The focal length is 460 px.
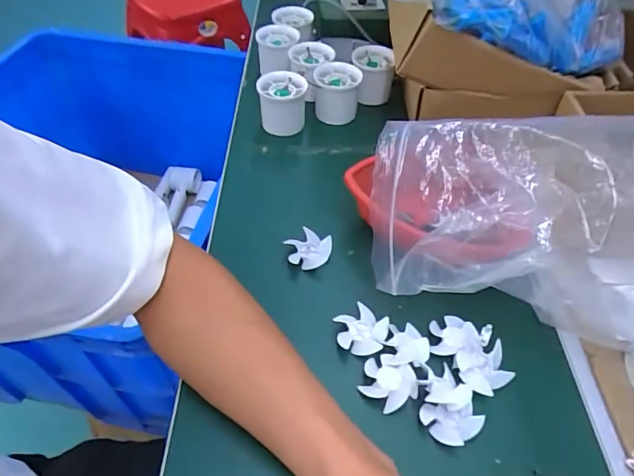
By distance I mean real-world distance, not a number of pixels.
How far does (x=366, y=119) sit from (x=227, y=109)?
402 millimetres

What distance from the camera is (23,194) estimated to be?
234mm

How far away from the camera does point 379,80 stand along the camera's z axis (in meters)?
0.560

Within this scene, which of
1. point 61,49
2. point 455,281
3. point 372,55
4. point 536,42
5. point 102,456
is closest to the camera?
point 455,281

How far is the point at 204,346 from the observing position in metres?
0.311

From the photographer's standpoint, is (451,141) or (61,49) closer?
(451,141)

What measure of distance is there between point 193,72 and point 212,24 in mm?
502

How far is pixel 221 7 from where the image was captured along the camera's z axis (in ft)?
4.227

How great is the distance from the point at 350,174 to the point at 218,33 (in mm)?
1079

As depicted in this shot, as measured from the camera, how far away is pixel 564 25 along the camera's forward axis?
0.479 meters

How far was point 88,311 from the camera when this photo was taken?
0.933 feet

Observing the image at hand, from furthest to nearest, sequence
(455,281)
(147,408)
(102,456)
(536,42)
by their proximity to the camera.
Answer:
(147,408)
(102,456)
(536,42)
(455,281)

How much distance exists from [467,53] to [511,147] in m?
0.206

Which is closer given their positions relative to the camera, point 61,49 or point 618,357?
point 618,357

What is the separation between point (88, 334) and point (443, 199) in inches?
14.75

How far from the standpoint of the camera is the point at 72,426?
749 millimetres

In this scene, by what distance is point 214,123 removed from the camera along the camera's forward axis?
927mm

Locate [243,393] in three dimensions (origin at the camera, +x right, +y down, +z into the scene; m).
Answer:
(-0.048, 0.101, 0.302)

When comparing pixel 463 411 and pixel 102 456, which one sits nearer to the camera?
pixel 463 411

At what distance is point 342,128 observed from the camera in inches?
22.20

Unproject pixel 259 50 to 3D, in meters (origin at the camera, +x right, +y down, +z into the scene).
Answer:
(-0.073, -0.237, 0.589)

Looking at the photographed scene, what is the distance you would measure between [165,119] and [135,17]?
493 millimetres

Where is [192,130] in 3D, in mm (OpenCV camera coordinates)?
(-258, -222, 961)
